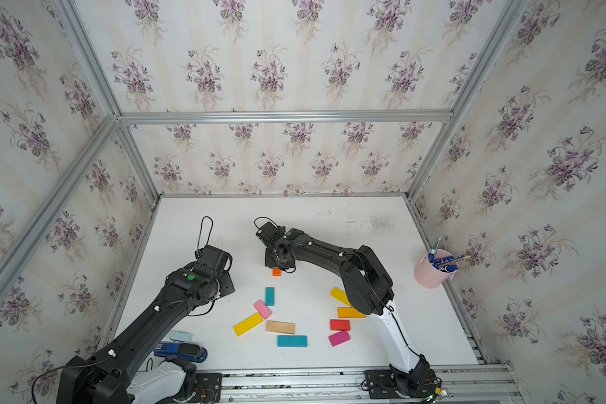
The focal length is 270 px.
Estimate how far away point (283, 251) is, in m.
0.735
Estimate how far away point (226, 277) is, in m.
0.743
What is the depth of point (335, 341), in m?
0.834
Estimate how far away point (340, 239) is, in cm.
110.3
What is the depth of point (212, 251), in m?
0.636
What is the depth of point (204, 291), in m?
0.571
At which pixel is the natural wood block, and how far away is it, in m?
(275, 327), 0.856 m
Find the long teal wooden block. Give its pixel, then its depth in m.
(282, 341), 0.824 m
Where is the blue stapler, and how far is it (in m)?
(198, 354), 0.799 m
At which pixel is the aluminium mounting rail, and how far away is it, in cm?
(201, 386), 73.7 cm
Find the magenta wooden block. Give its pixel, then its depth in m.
(339, 337), 0.835 m
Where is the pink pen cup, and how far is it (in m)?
(426, 275), 0.893 m
